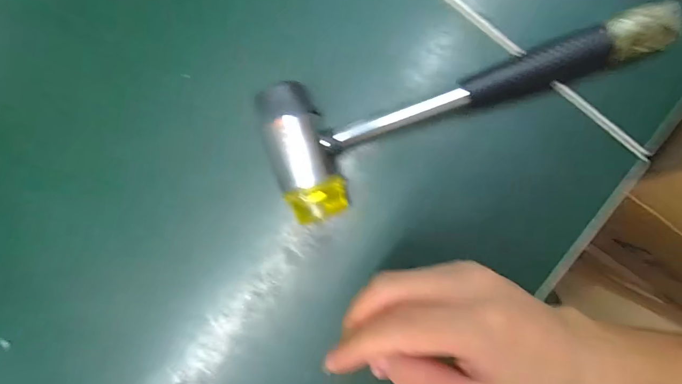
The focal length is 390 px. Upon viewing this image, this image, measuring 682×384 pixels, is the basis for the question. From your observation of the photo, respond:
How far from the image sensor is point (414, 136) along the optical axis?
25.4 centimetres

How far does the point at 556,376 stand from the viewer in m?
0.18

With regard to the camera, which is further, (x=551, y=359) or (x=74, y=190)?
(x=74, y=190)

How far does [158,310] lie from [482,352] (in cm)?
49.8

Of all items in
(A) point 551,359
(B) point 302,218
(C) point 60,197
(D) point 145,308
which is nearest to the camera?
(A) point 551,359

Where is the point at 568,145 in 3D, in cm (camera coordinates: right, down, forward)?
(14.9, -3.0, 24.1)

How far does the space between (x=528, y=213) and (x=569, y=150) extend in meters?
0.05

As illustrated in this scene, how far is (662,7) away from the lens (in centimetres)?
21.3

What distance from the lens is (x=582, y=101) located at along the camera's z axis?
0.764 ft

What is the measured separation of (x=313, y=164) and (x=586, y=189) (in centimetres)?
17.7

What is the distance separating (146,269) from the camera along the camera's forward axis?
0.51m

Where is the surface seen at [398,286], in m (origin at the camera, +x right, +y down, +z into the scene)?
(0.030, 0.048, 0.198)

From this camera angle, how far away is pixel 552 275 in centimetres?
24.3

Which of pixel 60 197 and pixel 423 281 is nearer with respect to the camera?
pixel 423 281

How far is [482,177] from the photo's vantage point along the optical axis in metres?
0.26

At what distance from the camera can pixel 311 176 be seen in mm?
229

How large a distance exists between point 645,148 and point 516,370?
169mm

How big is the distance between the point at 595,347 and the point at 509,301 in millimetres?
78

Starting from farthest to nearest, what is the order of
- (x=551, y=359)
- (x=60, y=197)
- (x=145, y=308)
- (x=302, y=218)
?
(x=145, y=308), (x=60, y=197), (x=302, y=218), (x=551, y=359)

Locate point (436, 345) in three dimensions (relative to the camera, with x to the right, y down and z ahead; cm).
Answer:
(4.3, 6.9, 17.2)

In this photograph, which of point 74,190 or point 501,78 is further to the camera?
point 74,190

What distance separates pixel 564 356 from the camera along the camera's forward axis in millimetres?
189

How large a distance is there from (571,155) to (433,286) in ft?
0.45
